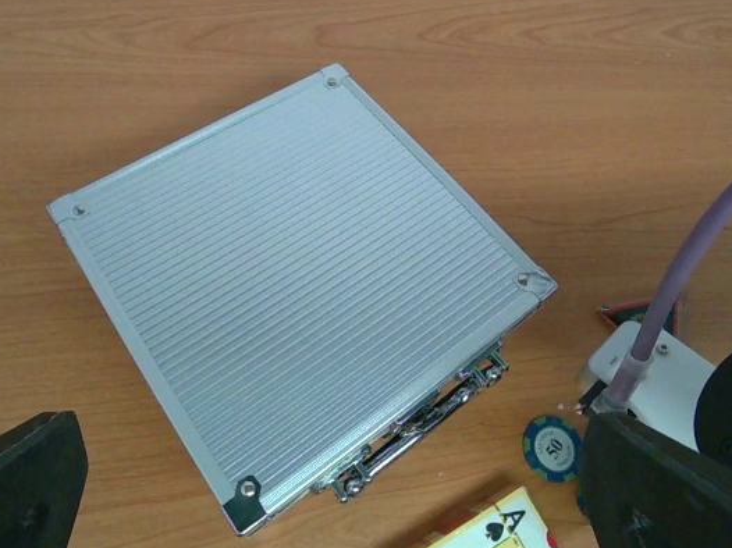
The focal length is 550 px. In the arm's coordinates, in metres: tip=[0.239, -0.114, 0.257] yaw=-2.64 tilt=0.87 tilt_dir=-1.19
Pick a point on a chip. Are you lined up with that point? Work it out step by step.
Chip: at (551, 441)
Going straight down, the gripper lands at: (284, 475)
Offset right in the image ≈ 0.173 m
Offset up in the image ≈ 0.023 m
Image right, in the arm's axes = (cos(yaw), sin(yaw)) = (cos(-2.64), sin(-2.64)) = (-0.877, -0.481)
Image up, in the arm's axes = (-sin(yaw), cos(yaw)) = (0.481, -0.877)
Move = offset right × image right + offset up × image up = 0.173 × (-0.877, -0.481) + 0.023 × (0.481, -0.877) = (-0.141, -0.103) m
Goal = tip + move = (0.239, -0.114) + (-0.141, -0.103) = (0.098, -0.217) m
Distance to move = √((-0.141)² + (-0.103)²) = 0.175 m
Lined up (within 0.02 m)? 0.175 ≥ 0.02, so no
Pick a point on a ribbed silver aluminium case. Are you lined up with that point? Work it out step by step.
Ribbed silver aluminium case: at (295, 276)
Going straight down, the gripper lands at: (284, 475)
Offset right in the image ≈ 0.002 m
Offset up in the image ≈ 0.098 m
Image right, in the arm's axes = (cos(yaw), sin(yaw)) = (cos(-2.64), sin(-2.64)) = (-0.877, -0.481)
Image up, in the arm's axes = (-sin(yaw), cos(yaw)) = (0.481, -0.877)
Move = offset right × image right + offset up × image up = 0.002 × (-0.877, -0.481) + 0.098 × (0.481, -0.877) = (0.045, -0.087) m
Goal = tip + move = (0.239, -0.114) + (0.045, -0.087) = (0.284, -0.201) m
Distance to move = √(0.045² + (-0.087)²) = 0.098 m
Lined up (within 0.02 m)? 0.098 ≥ 0.02, so no
